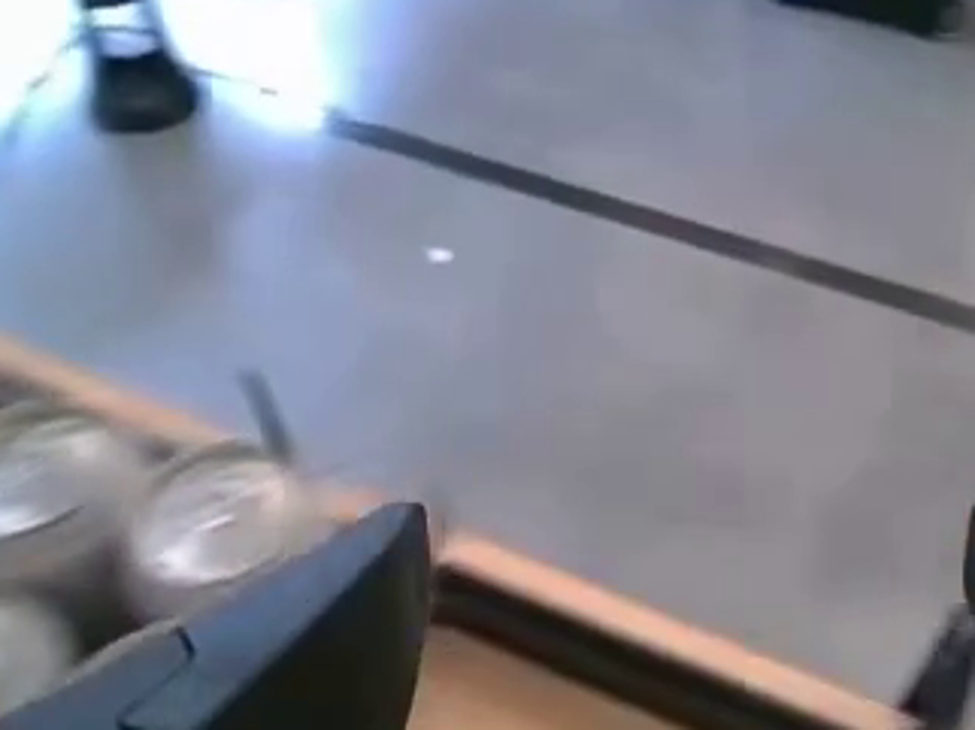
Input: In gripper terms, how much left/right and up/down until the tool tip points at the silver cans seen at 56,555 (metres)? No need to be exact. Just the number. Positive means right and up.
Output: -0.18, -0.10
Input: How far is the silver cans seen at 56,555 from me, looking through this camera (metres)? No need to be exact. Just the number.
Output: 0.30
